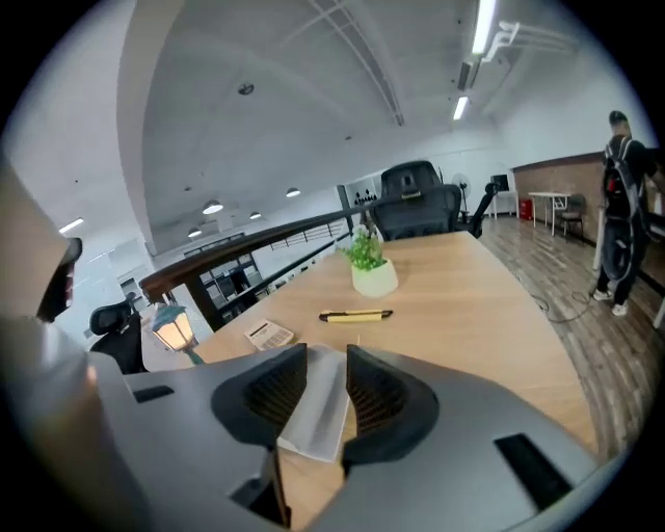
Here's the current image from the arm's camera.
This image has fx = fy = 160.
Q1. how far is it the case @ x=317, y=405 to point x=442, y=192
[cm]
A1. Just about 93.9 centimetres.

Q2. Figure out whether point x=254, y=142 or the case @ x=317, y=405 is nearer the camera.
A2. The case @ x=317, y=405 is closer.

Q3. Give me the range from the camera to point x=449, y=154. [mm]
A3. The depth is 3307 millimetres.

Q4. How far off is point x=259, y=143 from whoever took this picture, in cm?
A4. 311.0 centimetres or so.

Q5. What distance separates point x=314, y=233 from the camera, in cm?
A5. 643.6 centimetres or so.

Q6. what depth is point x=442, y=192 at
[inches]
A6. It's 25.5 inches away.

